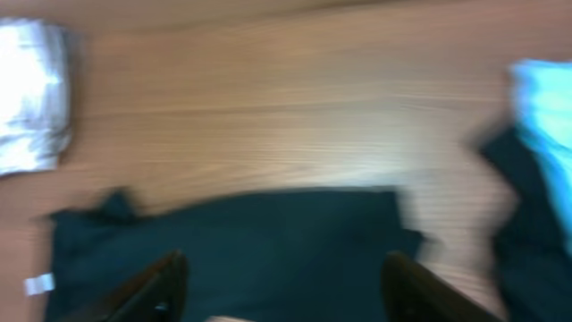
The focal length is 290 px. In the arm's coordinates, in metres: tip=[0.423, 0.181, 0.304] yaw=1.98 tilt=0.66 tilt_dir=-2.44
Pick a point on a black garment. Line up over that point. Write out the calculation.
Black garment: at (241, 246)
Going straight down, the gripper lands at: (332, 230)
Gap right in the picture ≈ -0.129 m
Gap up in the picture ≈ -0.026 m
Picture right, in the arm's axes = (cos(yaw), sin(yaw)) = (cos(1.98), sin(1.98)) = (-0.398, 0.917)
Picture up, in the arm's axes = (-sin(yaw), cos(yaw)) = (-0.917, -0.398)
Move = gap right · picture right + gap up · picture up = -0.129 · (-0.398, 0.917) + (-0.026) · (-0.917, -0.398) = (0.075, -0.108) m
New position = tip + move = (0.423, 0.181) + (0.075, -0.108) = (0.498, 0.073) m
Distance to move = √(0.075² + (-0.108)²) = 0.131 m
Lined up to begin with (within 0.02 m)? 0.131 ≥ 0.02, so no
